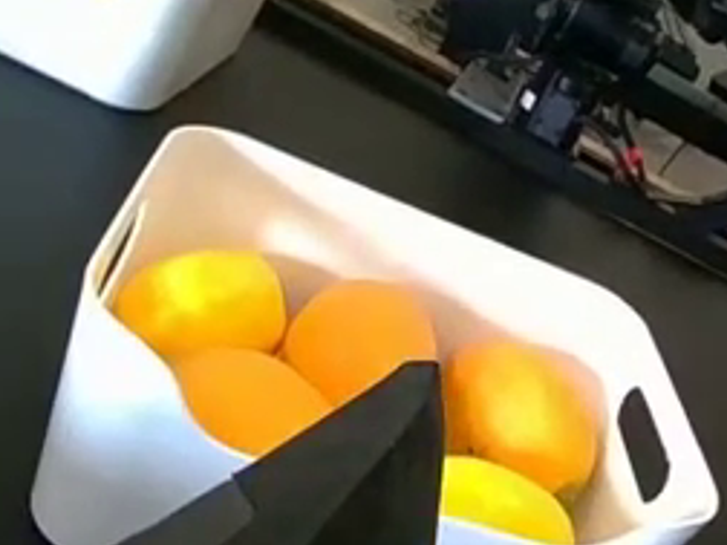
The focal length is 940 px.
When you look at this photo, can you tell me which of the two, the spot at pixel <232, 376> or the spot at pixel <662, 93>, is positioned farther away from the camera that took it?
The spot at pixel <662, 93>.
When you look at this photo, can you tell me which of the two, the spot at pixel <209, 142> or the spot at pixel <327, 119>, is positioned farther away from the camera that took it?
The spot at pixel <327, 119>.
When you look at this photo, can you tell me which of the two, the spot at pixel <62, 30> or the spot at pixel <532, 359>, is positioned farther away from the camera that took it?
The spot at pixel <62, 30>.
